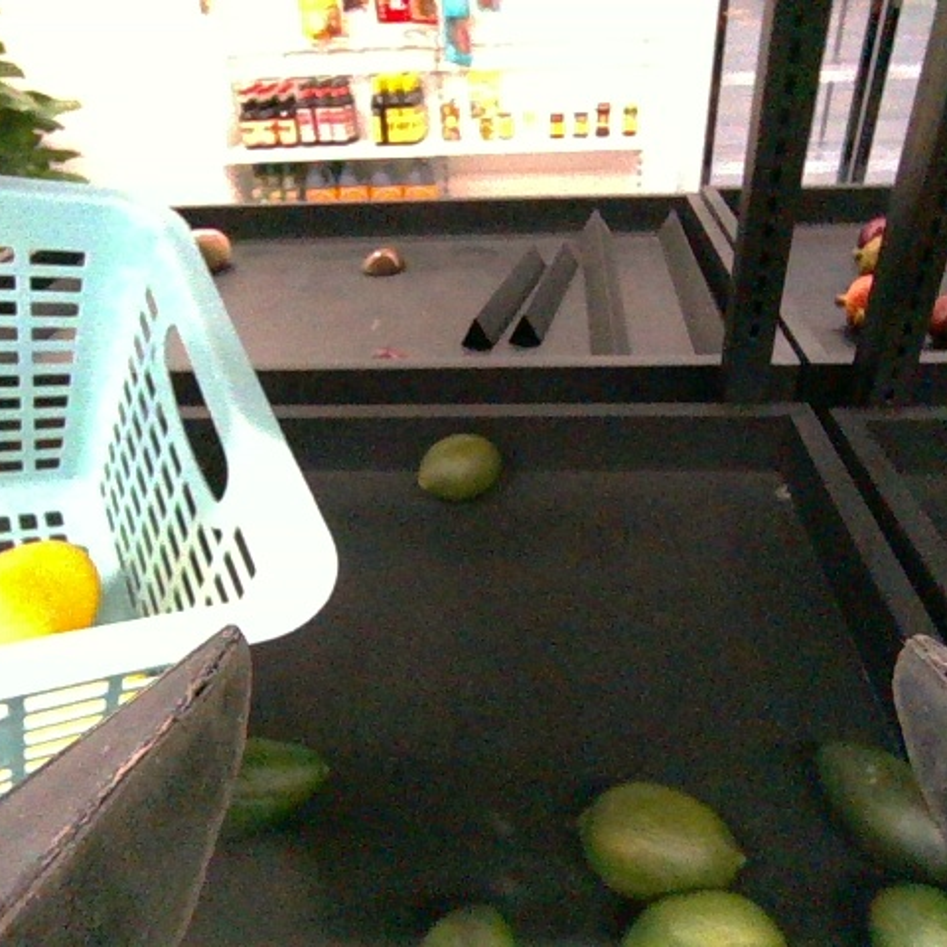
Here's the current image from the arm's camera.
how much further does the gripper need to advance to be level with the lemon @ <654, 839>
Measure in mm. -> 207 millimeters or so.
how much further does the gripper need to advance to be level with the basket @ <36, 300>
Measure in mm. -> 317 millimeters or so.
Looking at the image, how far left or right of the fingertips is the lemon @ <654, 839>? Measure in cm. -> 7.4 centimeters to the right, more or less.
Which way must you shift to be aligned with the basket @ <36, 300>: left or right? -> That's left.
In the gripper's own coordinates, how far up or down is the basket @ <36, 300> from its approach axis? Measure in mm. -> Shift 50 millimeters down.
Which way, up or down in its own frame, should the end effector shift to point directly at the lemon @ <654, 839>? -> Move down.
